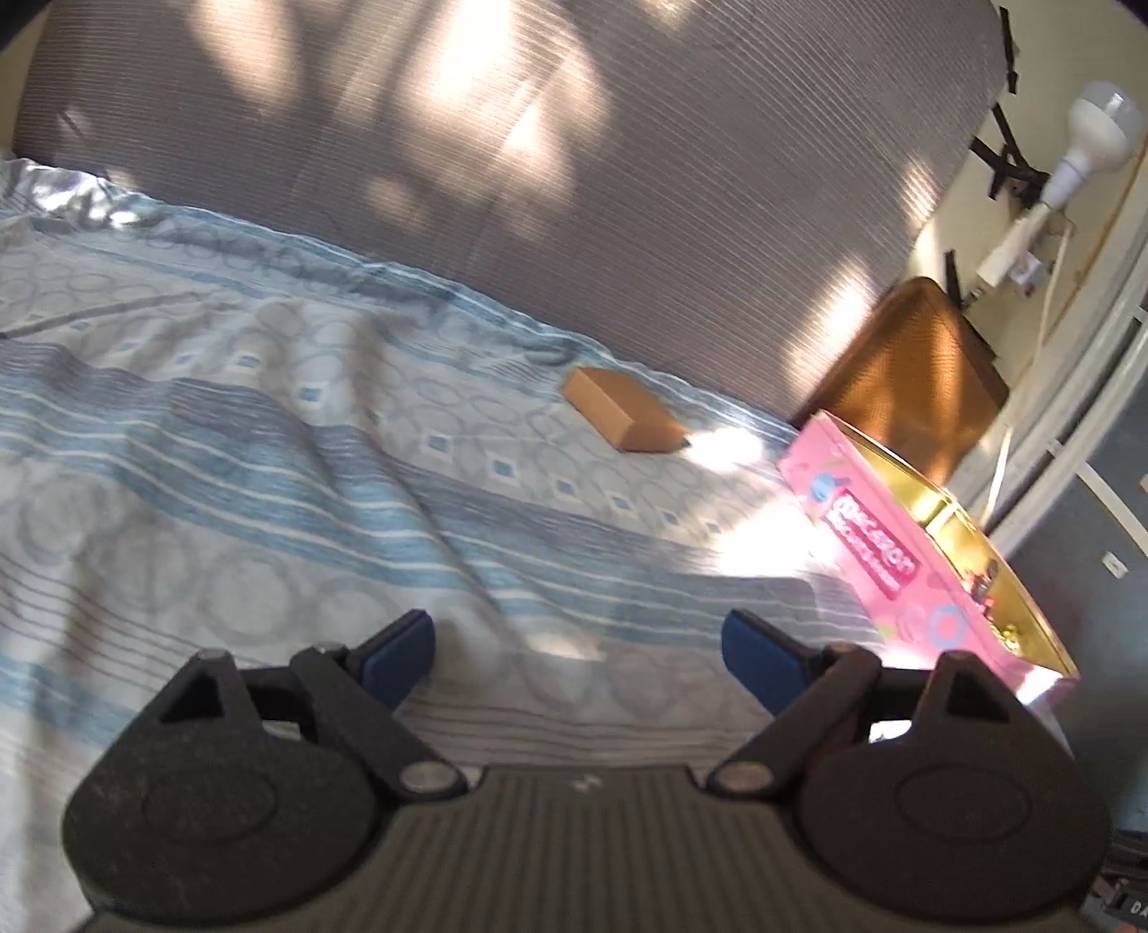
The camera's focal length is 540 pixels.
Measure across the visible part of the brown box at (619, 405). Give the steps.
Physical size ≈ 8.3 cm
Opposite edges: (580, 367), (667, 453)
Apparent size = √((667 - 580)² + (453 - 367)²) = 122 px
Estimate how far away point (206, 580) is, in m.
0.12
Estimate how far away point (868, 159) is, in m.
0.34
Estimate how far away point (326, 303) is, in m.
0.27
